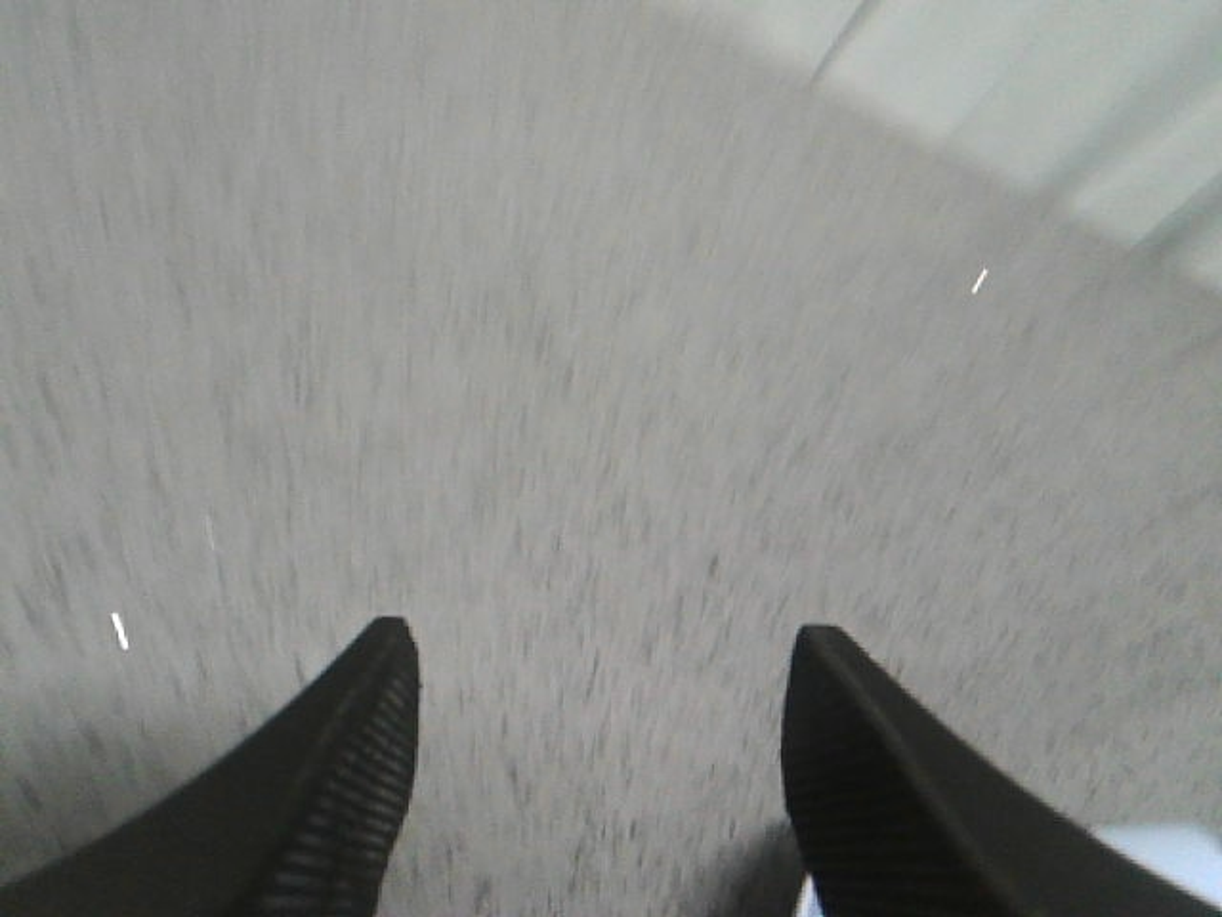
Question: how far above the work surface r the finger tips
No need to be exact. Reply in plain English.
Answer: The drop is 10 cm.

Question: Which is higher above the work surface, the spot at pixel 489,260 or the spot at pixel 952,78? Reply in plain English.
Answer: It's the spot at pixel 952,78.

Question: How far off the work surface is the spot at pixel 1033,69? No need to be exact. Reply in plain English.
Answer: It's 5 cm up.

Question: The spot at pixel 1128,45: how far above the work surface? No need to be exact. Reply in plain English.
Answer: Its height is 9 cm.

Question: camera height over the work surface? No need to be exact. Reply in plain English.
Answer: It's 20 cm up.

